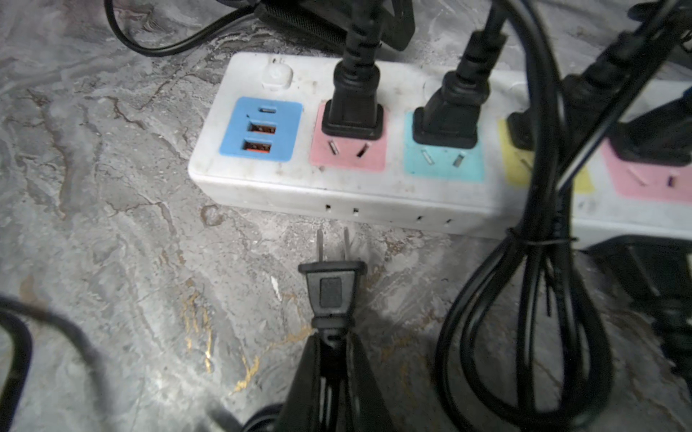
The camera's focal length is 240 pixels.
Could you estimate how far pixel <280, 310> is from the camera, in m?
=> 0.114 m
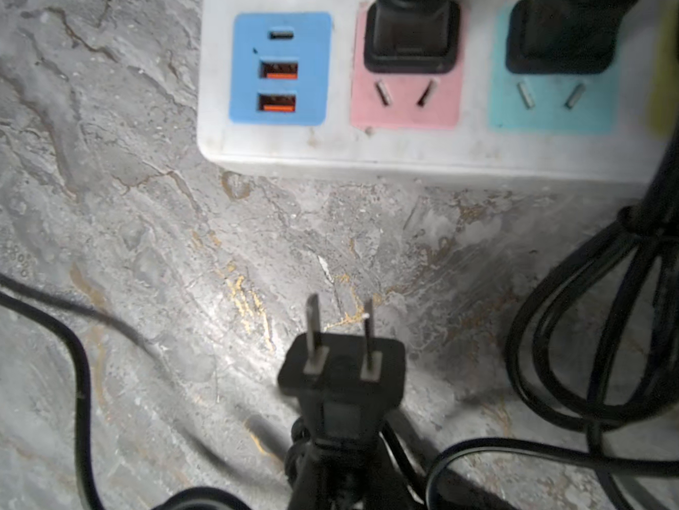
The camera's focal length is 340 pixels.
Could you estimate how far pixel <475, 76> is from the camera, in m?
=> 0.103 m
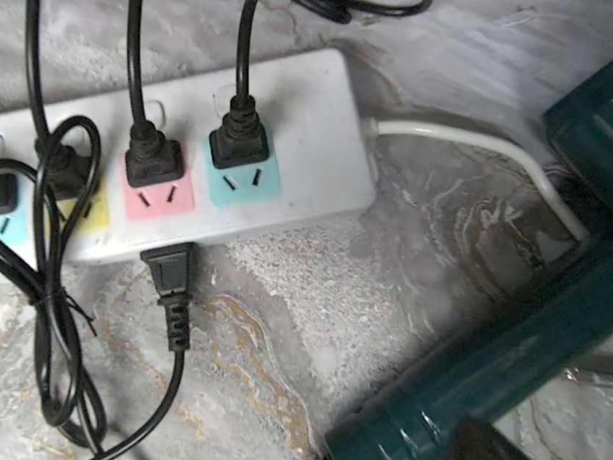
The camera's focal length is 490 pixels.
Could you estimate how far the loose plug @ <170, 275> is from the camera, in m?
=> 0.230 m
